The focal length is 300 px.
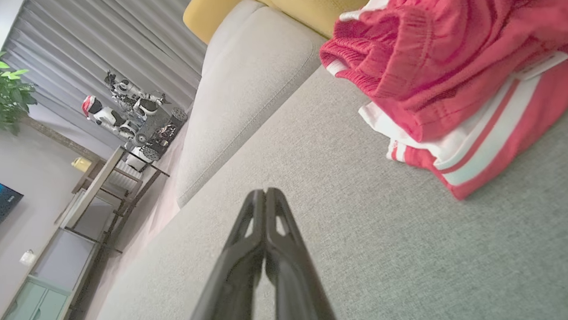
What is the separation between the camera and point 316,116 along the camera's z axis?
13.73 inches

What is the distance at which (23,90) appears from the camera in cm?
276.1

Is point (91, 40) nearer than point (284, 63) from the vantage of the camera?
No

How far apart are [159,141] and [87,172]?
2.686 ft

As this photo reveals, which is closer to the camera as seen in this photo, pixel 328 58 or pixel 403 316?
pixel 403 316

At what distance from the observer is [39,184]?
271.2 cm

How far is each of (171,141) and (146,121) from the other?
379 mm

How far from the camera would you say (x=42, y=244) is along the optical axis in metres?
2.351

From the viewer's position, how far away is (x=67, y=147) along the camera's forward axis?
3252mm

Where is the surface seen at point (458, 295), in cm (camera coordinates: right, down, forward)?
(9.0, 7.0, 15.5)

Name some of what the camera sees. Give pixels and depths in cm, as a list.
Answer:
- garment (472, 42): 17.1 cm

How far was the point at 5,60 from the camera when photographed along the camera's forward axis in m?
3.296

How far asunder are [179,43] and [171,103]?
0.729 meters

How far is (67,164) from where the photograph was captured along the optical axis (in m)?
3.119

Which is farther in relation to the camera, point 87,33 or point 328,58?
point 87,33

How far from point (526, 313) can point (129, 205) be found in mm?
3407

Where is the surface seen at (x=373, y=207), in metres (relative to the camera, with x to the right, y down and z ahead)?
(0.064, 0.034, 0.217)

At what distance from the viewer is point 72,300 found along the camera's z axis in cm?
200.8
